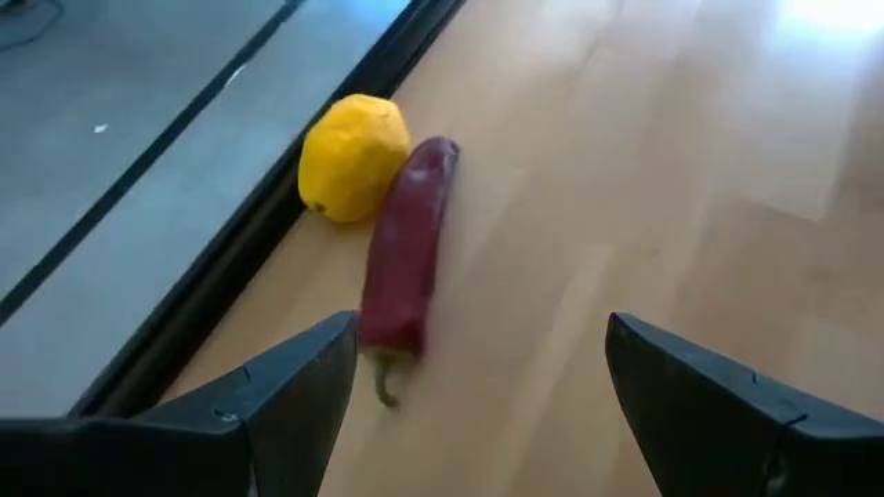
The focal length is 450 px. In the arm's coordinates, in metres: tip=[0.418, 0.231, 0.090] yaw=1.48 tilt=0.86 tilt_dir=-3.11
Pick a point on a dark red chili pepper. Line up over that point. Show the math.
Dark red chili pepper: at (402, 262)
Going straight down, the gripper lands at: (502, 402)
Offset right in the picture ≈ -0.037 m
Offset up in the picture ≈ 0.052 m
Picture right, in the arm's axes = (cos(yaw), sin(yaw)) = (cos(1.48), sin(1.48)) = (0.091, 0.996)
Picture up, in the arm's axes = (-sin(yaw), cos(yaw)) = (-0.996, 0.091)
Move = offset right × picture right + offset up × picture up = -0.037 × (0.091, 0.996) + 0.052 × (-0.996, 0.091) = (-0.055, -0.032) m
Goal = tip + move = (0.418, 0.231) + (-0.055, -0.032) = (0.363, 0.199) m
Distance to move = √((-0.055)² + (-0.032)²) = 0.064 m
Lined up to begin with (within 0.02 m)? 0.064 ≥ 0.02, so no
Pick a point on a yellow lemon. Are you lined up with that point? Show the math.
Yellow lemon: at (357, 156)
Going straight down, the gripper lands at: (502, 402)
Offset right in the picture ≈ -0.059 m
Offset up in the picture ≈ 0.105 m
Picture right, in the arm's axes = (cos(yaw), sin(yaw)) = (cos(1.48), sin(1.48)) = (0.091, 0.996)
Picture up, in the arm's axes = (-sin(yaw), cos(yaw)) = (-0.996, 0.091)
Move = offset right × picture right + offset up × picture up = -0.059 × (0.091, 0.996) + 0.105 × (-0.996, 0.091) = (-0.110, -0.049) m
Goal = tip + move = (0.418, 0.231) + (-0.110, -0.049) = (0.308, 0.182) m
Distance to move = √((-0.110)² + (-0.049)²) = 0.120 m
Lined up (within 0.02 m)? 0.120 ≥ 0.02, so no
